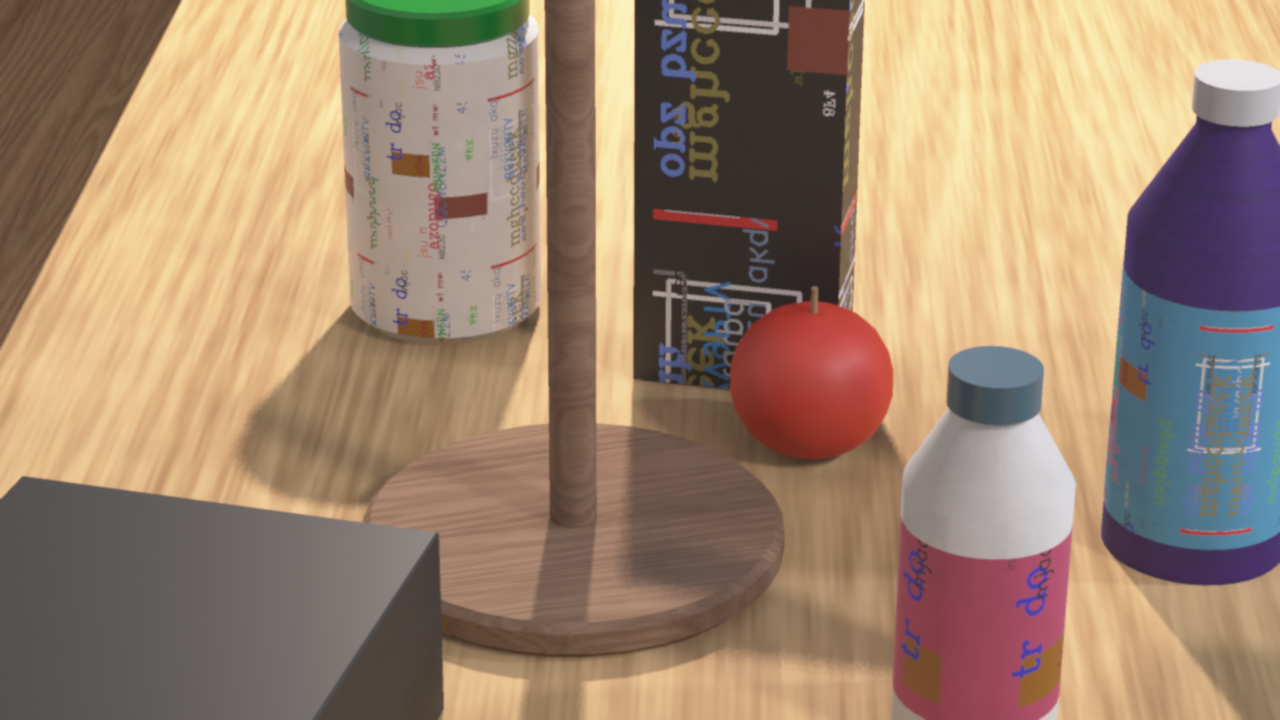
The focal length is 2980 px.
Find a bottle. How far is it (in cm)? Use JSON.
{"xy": [984, 551], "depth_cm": 93.3}
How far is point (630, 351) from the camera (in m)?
1.25
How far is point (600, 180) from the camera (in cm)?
141.0
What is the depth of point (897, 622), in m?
0.97
